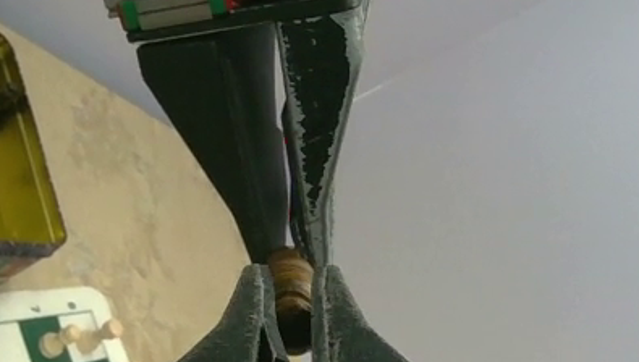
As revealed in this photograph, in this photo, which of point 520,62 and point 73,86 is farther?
point 520,62

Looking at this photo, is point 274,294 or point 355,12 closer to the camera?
point 274,294

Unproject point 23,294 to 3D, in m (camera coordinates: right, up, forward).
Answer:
(-0.200, -0.077, 0.464)

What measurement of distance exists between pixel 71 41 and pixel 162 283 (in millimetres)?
252

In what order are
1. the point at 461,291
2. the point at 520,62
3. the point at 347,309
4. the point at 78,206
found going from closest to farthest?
the point at 347,309 → the point at 78,206 → the point at 461,291 → the point at 520,62

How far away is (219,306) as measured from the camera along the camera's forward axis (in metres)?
0.692

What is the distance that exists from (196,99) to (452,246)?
65.0 centimetres

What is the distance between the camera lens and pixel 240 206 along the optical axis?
19.6 cm

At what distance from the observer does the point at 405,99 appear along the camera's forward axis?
892 millimetres

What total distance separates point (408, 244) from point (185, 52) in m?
0.670

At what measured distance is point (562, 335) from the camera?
2.352ft

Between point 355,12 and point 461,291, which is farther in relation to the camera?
point 461,291

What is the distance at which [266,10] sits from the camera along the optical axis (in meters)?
0.174

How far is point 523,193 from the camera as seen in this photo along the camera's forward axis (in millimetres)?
783

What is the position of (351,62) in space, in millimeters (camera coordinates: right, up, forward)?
(8, 30, 179)

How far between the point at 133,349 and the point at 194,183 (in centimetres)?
26.7

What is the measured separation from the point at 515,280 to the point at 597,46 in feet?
0.921

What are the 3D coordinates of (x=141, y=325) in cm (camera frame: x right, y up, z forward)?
(-14.6, -11.8, 56.6)

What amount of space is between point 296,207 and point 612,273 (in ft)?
1.988

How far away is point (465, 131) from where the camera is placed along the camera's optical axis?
2.760ft

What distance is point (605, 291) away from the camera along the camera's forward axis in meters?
0.711

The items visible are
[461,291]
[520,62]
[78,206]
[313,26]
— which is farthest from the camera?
[520,62]

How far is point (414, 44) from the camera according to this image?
0.860 meters
